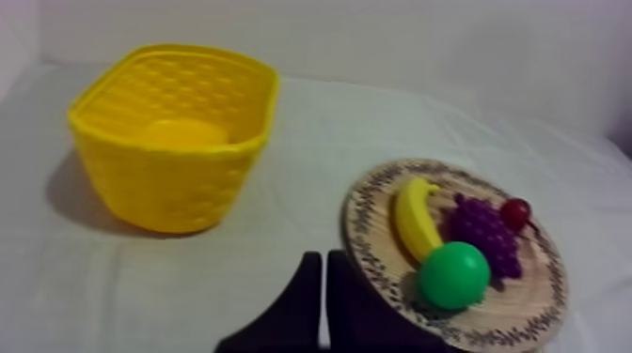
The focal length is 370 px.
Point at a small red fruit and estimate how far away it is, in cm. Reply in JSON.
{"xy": [513, 211], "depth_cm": 44.2}
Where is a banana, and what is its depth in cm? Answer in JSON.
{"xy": [415, 218], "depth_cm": 38.8}
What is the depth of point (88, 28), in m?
0.532
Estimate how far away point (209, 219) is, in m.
0.343
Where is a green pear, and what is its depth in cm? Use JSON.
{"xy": [454, 274], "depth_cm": 30.4}
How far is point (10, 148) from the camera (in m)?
0.358
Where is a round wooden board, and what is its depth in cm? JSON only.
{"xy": [365, 215], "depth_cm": 41.7}
